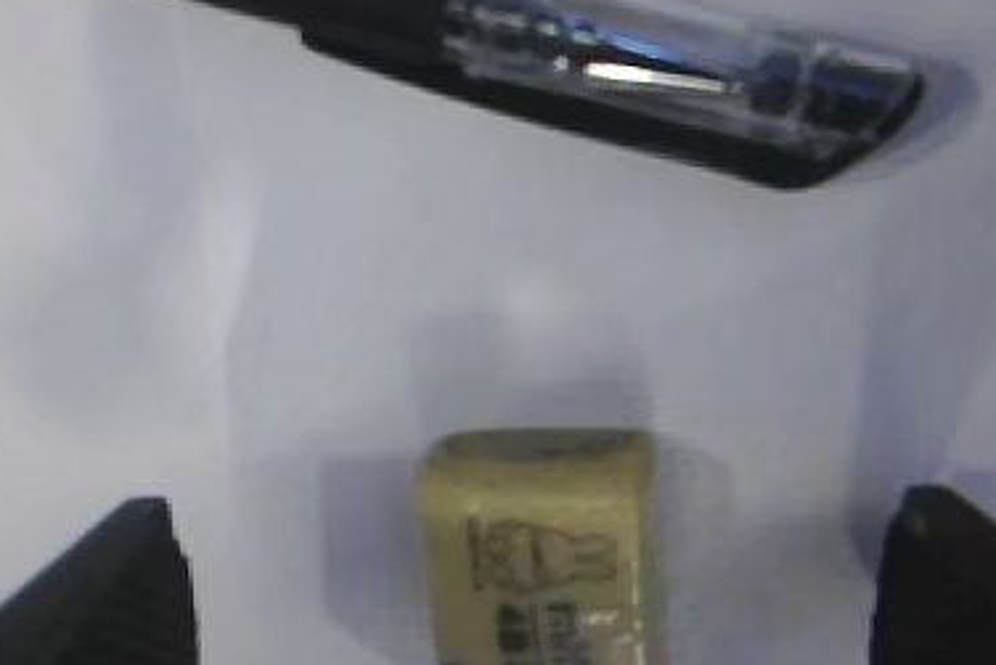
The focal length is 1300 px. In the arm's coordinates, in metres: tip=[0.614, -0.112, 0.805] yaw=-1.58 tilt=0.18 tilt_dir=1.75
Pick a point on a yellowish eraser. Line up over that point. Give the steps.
Yellowish eraser: at (541, 560)
Spot straight below the gripper: (524, 528)
Gap right in the image ≈ 0.002 m
Gap up in the image ≈ -0.001 m
Image right, in the arm's axes = (cos(yaw), sin(yaw)) = (cos(-1.58), sin(-1.58)) = (-0.009, -1.000)
Image up, in the arm's axes = (-sin(yaw), cos(yaw)) = (1.000, -0.009)
Move = gap right × image right + gap up × image up = 0.002 × (-0.009, -1.000) + (-0.001) × (1.000, -0.009) = (-0.001, -0.002) m
New position = tip + move = (0.614, -0.112) + (-0.001, -0.002) = (0.613, -0.114) m
Length of the move = √((-0.001)² + (-0.002)²) = 0.002 m
Lined up before moving (within 0.02 m)? 0.002 < 0.02, so yes
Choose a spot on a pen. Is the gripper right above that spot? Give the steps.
Pen: at (536, 41)
Spot straight below the gripper: (524, 528)
Gap right in the image ≈ -0.001 m
Gap up in the image ≈ 0.045 m
Image right, in the arm's axes = (cos(yaw), sin(yaw)) = (cos(-1.58), sin(-1.58)) = (-0.009, -1.000)
Image up, in the arm's axes = (-sin(yaw), cos(yaw)) = (1.000, -0.009)
Move = gap right × image right + gap up × image up = -0.001 × (-0.009, -1.000) + 0.045 × (1.000, -0.009) = (0.045, 0.001) m
New position = tip + move = (0.614, -0.112) + (0.045, 0.001) = (0.659, -0.111) m
Length of the move = √(0.045² + 0.001²) = 0.045 m
Lined up (within 0.02 m)? 0.045 ≥ 0.02, so no
